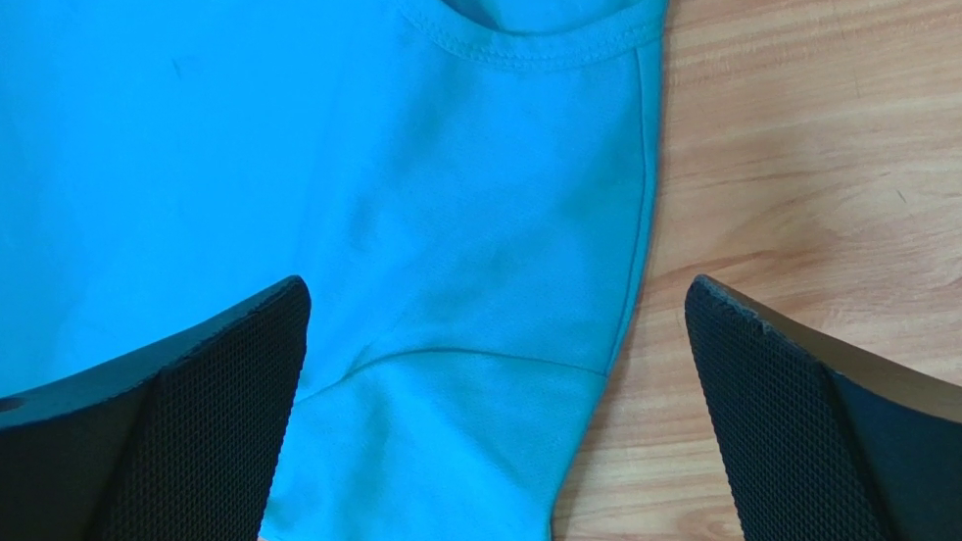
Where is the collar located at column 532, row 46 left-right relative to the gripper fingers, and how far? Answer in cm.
Right 1.1 centimeters
